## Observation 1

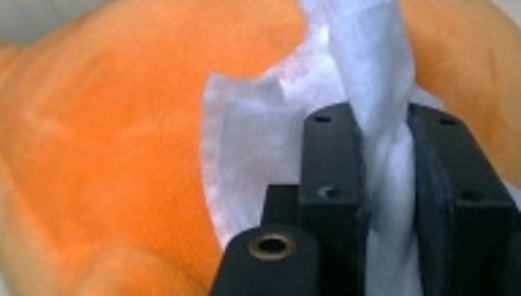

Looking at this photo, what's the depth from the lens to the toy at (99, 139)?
About 13.1 centimeters.
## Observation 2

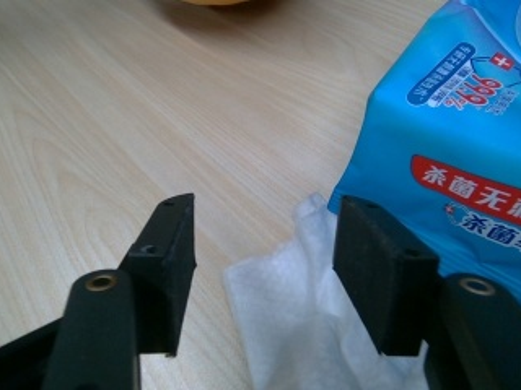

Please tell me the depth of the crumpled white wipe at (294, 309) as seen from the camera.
About 13.8 centimeters.
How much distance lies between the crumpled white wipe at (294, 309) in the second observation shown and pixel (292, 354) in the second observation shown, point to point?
About 1.7 centimeters.
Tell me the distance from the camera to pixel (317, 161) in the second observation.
About 18.2 centimeters.
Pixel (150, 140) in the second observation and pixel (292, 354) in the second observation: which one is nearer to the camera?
Pixel (292, 354) in the second observation.
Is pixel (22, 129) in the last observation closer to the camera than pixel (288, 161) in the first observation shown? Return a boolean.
False
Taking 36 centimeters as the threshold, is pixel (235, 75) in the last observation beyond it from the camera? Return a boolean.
False
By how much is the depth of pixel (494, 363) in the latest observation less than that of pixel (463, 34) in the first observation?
8.1 centimeters.
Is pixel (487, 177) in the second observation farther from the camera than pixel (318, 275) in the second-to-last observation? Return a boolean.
True
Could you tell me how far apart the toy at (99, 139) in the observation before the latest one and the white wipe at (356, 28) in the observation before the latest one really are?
About 6.0 centimeters.
